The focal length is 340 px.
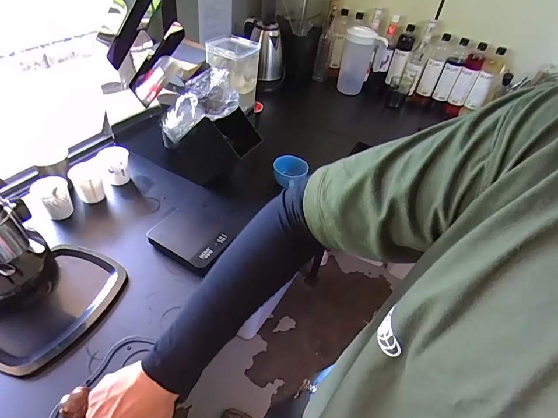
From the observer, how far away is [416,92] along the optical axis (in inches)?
56.92

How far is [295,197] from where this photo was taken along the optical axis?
371 millimetres

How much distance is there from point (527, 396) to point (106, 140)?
1.062m

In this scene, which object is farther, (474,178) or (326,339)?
(326,339)

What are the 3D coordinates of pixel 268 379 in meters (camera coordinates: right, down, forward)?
(-0.047, 0.753, 1.490)

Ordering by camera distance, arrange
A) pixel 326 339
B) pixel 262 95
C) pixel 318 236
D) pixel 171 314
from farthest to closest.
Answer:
pixel 326 339 → pixel 262 95 → pixel 171 314 → pixel 318 236

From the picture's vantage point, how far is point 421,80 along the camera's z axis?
1.425m

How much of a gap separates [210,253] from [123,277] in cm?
17.7

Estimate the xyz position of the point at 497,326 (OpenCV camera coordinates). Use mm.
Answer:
(125, 68, 195)

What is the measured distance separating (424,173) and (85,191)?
0.779m

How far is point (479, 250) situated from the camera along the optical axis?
0.721 ft

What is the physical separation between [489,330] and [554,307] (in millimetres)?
36

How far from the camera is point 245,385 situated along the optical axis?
145.1cm

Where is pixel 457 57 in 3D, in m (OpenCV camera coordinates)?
(0.730, -0.620, 1.388)

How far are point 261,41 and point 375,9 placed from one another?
0.462m

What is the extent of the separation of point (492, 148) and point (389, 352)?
170 millimetres

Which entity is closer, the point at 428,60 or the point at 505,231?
the point at 505,231

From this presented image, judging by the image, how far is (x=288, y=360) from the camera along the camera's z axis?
1.559 meters

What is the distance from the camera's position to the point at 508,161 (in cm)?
21.1

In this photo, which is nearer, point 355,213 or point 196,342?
point 355,213

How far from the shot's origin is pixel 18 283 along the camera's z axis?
626mm

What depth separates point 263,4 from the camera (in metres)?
1.312

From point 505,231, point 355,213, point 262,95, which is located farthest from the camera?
point 262,95
